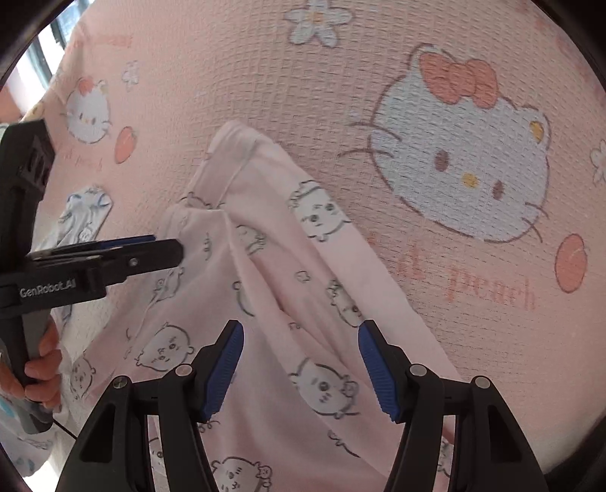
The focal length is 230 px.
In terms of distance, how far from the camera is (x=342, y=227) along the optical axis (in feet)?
0.44

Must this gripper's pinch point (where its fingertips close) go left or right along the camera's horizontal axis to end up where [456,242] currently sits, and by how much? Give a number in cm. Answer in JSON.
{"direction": "right", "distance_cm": 10.6}

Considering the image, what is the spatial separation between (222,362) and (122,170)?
11.79 inches

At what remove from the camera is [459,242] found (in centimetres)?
13.9

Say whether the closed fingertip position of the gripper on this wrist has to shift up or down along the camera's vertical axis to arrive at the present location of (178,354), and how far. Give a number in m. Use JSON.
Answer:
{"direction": "down", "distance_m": 0.030}

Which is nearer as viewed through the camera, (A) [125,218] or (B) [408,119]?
(B) [408,119]

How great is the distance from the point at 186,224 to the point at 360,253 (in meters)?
0.13

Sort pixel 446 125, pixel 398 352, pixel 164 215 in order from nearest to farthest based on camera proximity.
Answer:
1. pixel 398 352
2. pixel 446 125
3. pixel 164 215

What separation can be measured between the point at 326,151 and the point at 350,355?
130 millimetres

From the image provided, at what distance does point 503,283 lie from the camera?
123 millimetres

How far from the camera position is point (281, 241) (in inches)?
5.83

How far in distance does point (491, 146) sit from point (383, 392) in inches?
6.59

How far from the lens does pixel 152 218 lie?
0.18m

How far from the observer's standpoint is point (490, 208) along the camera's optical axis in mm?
132

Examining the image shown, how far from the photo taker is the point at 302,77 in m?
0.13

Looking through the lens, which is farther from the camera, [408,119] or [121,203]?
[121,203]

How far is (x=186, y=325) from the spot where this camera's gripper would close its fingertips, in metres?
0.08

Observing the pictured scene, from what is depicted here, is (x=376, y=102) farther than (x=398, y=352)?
Yes

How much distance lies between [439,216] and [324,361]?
123 mm

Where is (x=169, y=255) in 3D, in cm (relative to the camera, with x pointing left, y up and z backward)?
(9.9, -0.1, -15.2)

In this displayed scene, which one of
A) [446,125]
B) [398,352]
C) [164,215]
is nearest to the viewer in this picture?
[398,352]

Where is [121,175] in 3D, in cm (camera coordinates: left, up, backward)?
(24.2, 10.4, -22.6)

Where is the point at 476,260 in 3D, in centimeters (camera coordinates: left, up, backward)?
(-12.2, -0.4, -13.3)

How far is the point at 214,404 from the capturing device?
67mm

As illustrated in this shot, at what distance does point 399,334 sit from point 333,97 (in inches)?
6.04

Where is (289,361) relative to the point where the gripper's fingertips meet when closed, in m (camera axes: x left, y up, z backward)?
(0.008, -0.019, 0.017)

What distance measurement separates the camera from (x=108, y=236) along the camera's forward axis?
189 mm
